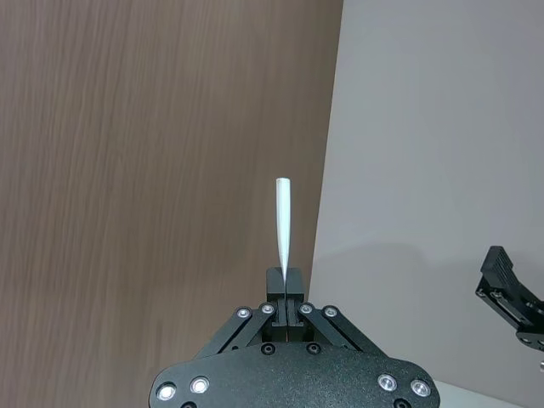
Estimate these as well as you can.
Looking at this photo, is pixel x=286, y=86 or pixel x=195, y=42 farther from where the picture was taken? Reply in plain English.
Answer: For pixel x=286, y=86 versus pixel x=195, y=42, the deeper object is pixel x=286, y=86.
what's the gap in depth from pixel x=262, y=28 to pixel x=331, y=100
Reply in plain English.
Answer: Depth-wise, pixel x=331, y=100 exceeds pixel x=262, y=28 by 11.8 inches.
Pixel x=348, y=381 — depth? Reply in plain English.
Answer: The distance between the camera and pixel x=348, y=381 comes out to 4.6 inches.
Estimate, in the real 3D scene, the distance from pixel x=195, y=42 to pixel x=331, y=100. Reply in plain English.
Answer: Pixel x=195, y=42 and pixel x=331, y=100 are 18.9 inches apart.
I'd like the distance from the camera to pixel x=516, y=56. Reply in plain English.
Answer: From where the picture was taken, pixel x=516, y=56 is about 24.6 inches away.
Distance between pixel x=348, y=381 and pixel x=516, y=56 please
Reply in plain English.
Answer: The distance from pixel x=348, y=381 to pixel x=516, y=56 is 29.6 inches.
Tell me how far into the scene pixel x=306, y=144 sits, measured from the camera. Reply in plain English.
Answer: The camera sees pixel x=306, y=144 at a depth of 26.6 inches.
